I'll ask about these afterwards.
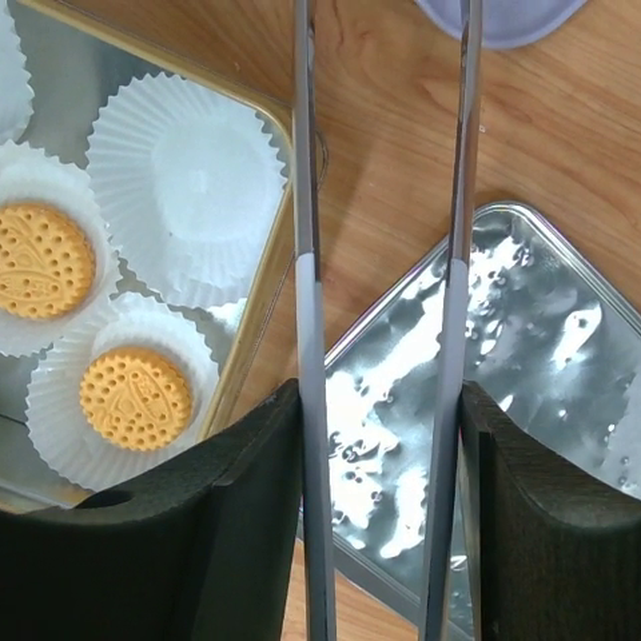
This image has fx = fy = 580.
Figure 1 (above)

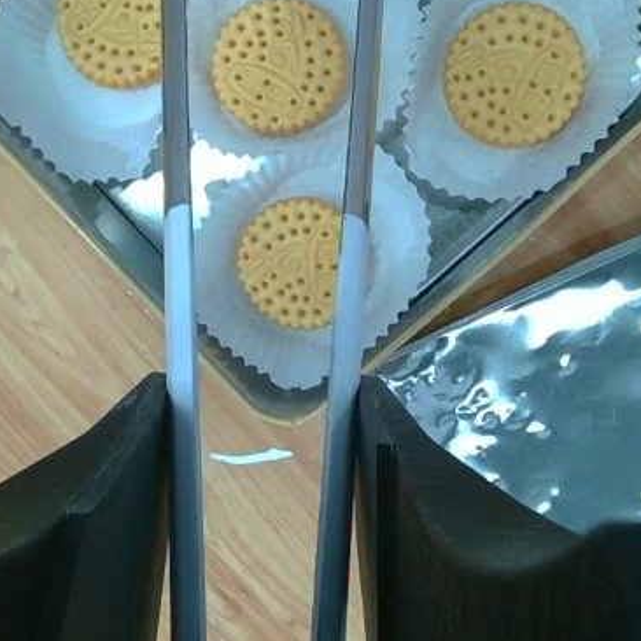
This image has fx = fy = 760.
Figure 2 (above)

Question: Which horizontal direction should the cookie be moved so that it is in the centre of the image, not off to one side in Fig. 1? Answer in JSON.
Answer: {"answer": "right"}

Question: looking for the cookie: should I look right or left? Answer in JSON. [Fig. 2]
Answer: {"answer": "right"}

